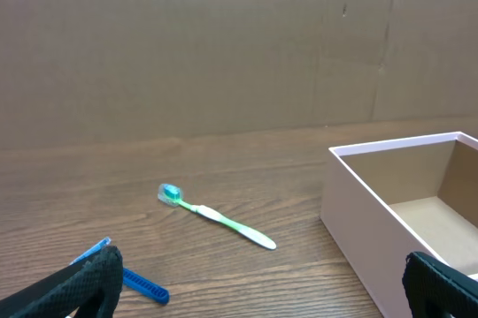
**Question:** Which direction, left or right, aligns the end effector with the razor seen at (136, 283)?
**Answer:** left

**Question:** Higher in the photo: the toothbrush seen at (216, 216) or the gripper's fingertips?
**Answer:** the toothbrush seen at (216, 216)

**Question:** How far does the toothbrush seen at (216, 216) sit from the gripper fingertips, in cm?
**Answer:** 28.0

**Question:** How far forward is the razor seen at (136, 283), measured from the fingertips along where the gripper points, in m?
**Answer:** 0.128

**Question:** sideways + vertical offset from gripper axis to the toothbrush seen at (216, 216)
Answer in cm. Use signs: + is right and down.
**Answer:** -6.3, 15.4

